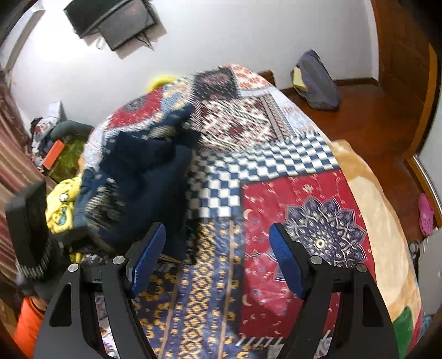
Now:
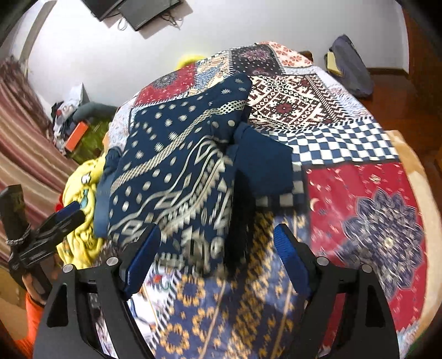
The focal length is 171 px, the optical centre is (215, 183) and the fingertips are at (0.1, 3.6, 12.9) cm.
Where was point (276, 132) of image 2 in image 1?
[223, 153]
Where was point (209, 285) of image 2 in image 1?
[165, 283]
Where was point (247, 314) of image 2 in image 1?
[196, 306]
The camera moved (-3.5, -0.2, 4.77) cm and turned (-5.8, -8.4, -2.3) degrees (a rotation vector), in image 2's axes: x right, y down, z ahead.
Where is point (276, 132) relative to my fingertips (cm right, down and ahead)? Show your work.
In image 1: (223, 153)
Lens distortion: too large to triangulate
Depth ≈ 26.2 cm
Right of the camera ≈ 10.0 cm
Down from the camera ≈ -8.4 cm
Offset = (right, down, depth) - fingertips = (10.0, -8.4, 26.2) - (0.1, 3.6, 12.9) = (9.9, -12.0, 13.3) cm
Between the fingers? no
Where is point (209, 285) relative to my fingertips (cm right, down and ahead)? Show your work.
In image 1: (165, 283)
Lens distortion: too large to triangulate
Depth ≈ 16.6 cm
Right of the camera ≈ -0.7 cm
Down from the camera ≈ 11.4 cm
Offset = (right, down, depth) - fingertips = (-0.7, 11.4, 16.6) - (0.1, 3.6, 12.9) = (-0.8, 7.8, 3.7) cm
Between the fingers? no
